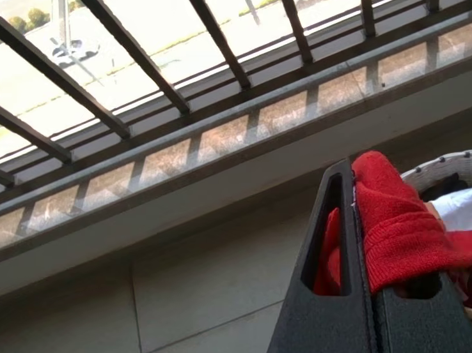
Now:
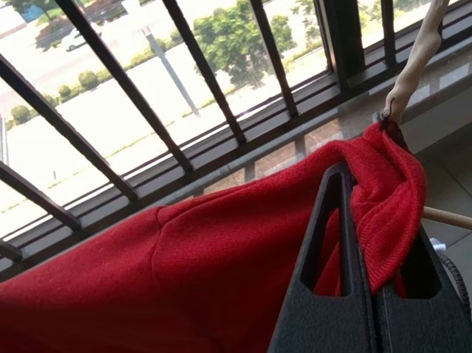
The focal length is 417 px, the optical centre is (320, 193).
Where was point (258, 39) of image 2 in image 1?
out of view
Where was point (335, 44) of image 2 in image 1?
out of view
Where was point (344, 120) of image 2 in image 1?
out of view
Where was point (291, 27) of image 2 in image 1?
out of view
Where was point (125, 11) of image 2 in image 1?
out of view
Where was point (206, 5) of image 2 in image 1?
out of view
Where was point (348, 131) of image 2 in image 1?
out of view
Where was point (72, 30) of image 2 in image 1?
out of view
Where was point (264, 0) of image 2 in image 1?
out of view
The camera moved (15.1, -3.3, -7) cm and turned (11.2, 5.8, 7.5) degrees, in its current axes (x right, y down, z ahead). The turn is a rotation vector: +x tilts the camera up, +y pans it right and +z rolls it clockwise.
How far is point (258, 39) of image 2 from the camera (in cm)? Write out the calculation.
In image 1: out of view, so can't triangulate
Estimated depth ≈ 78.2 cm
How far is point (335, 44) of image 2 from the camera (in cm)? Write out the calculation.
In image 1: out of view, so can't triangulate
Estimated depth ≈ 84.1 cm
